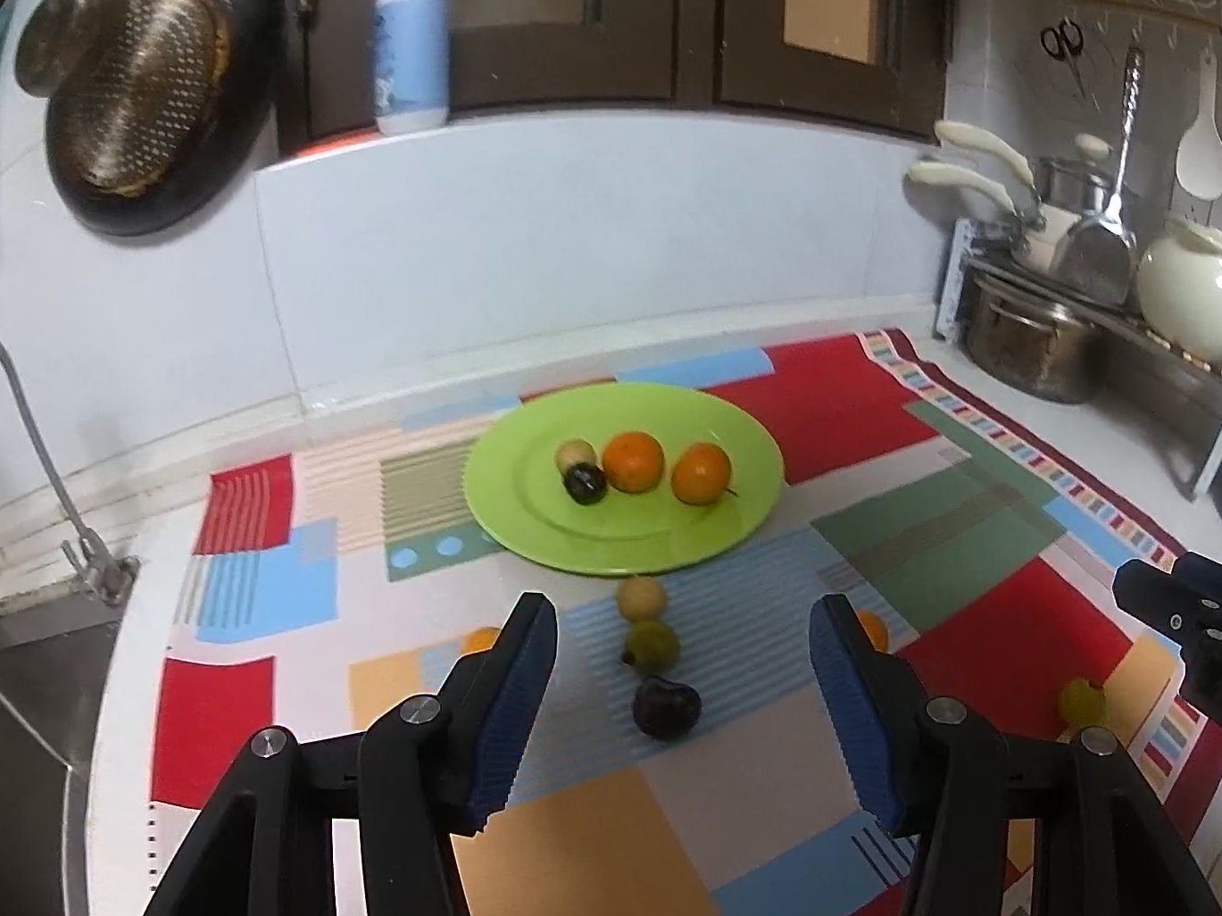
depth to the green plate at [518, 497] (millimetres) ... 351
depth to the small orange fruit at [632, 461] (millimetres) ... 352
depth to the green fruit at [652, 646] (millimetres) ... 247
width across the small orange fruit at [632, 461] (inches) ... 1.6
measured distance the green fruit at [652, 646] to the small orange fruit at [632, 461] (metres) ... 0.138
